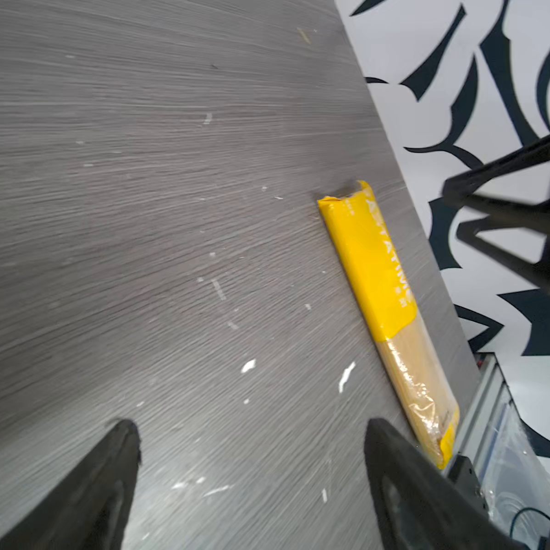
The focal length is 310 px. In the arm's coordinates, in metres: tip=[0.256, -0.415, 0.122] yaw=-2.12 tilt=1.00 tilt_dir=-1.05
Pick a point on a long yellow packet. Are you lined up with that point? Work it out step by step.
Long yellow packet: at (353, 216)
Where the gripper would land, going straight down: (134, 418)
Offset right in the picture ≈ 0.193 m
Offset up in the picture ≈ 0.169 m
Picture right, in the arm's axes = (cos(yaw), sin(yaw)) = (cos(-2.12), sin(-2.12)) = (-0.522, -0.853)
Picture up, in the arm's axes = (-sin(yaw), cos(yaw)) = (0.853, -0.522)
Move = offset right * picture right + offset up * picture up = 0.193 * (-0.522, -0.853) + 0.169 * (0.853, -0.522) = (0.043, -0.253) m
New position = tip + move = (0.256, -0.415) + (0.043, -0.253) = (0.299, -0.668) m
Distance to move = sqrt(0.043^2 + (-0.253)^2) = 0.257 m
Lined up (within 0.02 m)? 0.257 >= 0.02, so no
